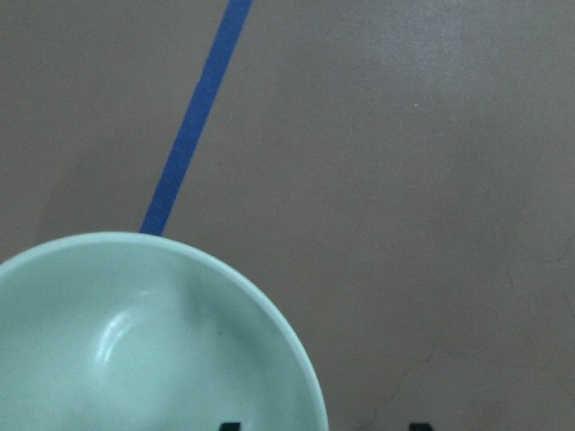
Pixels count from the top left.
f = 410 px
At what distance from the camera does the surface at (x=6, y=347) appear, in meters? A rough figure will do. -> 0.15
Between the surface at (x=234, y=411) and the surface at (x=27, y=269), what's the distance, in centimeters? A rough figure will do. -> 10
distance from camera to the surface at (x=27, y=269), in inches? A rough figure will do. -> 5
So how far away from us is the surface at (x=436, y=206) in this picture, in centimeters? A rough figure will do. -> 18
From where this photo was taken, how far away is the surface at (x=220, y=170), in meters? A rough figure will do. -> 0.19
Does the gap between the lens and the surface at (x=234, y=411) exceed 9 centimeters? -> Yes
